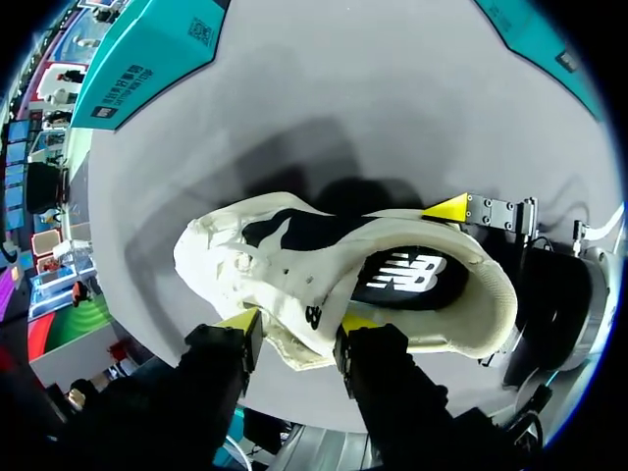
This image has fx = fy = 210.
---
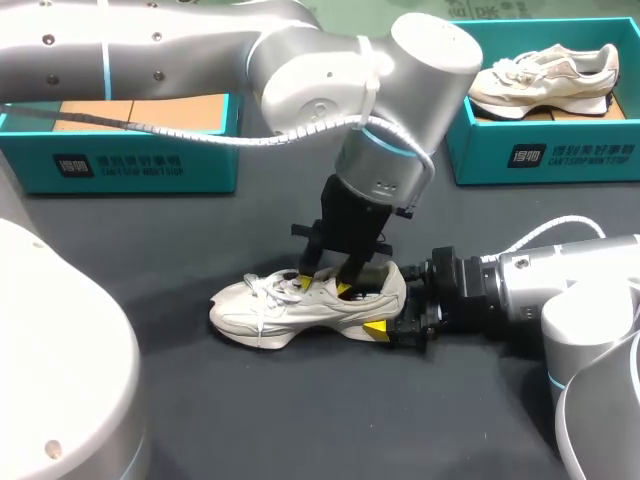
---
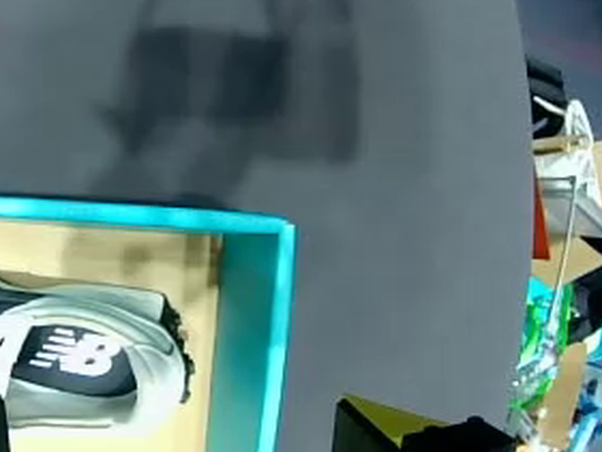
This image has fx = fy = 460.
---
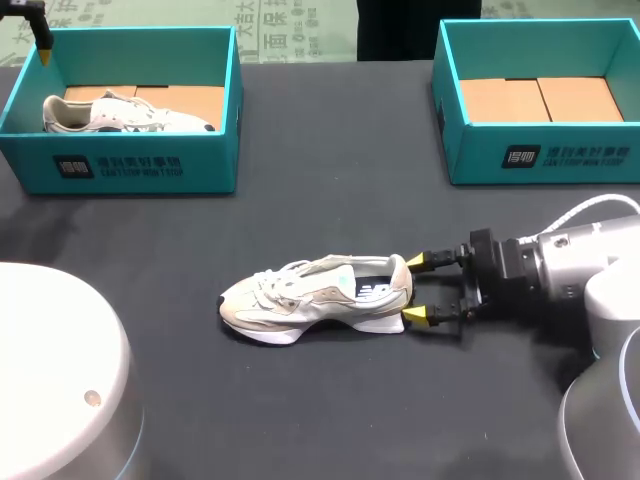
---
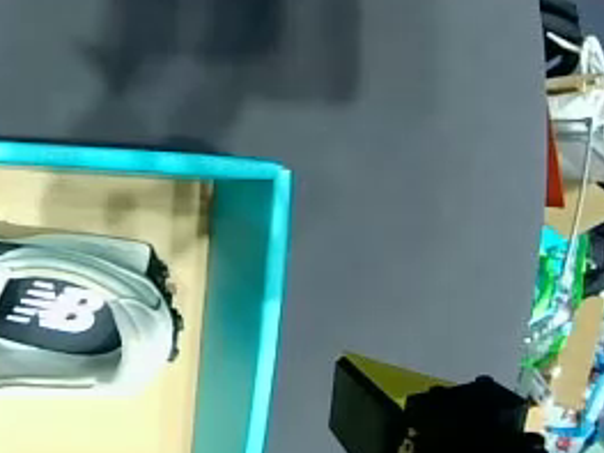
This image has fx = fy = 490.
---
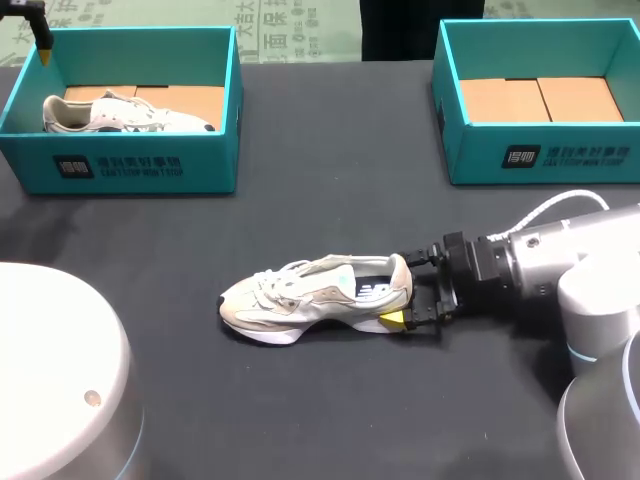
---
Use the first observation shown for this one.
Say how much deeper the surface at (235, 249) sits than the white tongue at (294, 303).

0.036 metres

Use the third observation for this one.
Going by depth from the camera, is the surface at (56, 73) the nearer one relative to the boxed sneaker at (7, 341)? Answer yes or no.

no

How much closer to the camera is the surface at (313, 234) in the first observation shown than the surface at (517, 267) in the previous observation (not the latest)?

0.340 metres

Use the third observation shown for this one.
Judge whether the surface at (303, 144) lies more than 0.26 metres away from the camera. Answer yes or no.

yes

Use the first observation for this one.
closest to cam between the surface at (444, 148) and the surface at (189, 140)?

the surface at (444, 148)

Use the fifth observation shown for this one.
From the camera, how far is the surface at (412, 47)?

0.386 metres

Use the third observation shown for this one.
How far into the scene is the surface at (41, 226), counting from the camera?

0.292 metres

